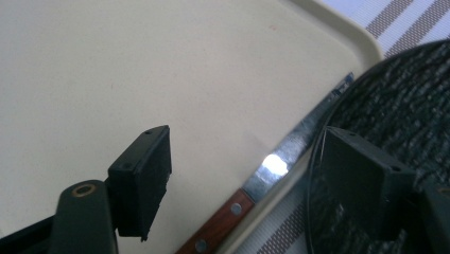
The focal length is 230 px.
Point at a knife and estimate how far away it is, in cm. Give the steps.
Location: (223, 217)
Edge pixels: (263, 161), (281, 178)
Size in pixels = √((281 − 263)² + (178 − 161)²) = 25 px
Real size ≈ 1.4 cm
Distance from the camera = focal length × real size / size in pixels = 230 × 1.4 / 25 = 12.9 cm
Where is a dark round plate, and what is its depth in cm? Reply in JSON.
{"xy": [403, 115], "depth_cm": 13.3}
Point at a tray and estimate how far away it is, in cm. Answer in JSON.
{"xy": [106, 79], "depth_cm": 17.2}
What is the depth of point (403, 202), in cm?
6.4
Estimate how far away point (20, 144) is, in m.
0.16
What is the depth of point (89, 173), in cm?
15.2
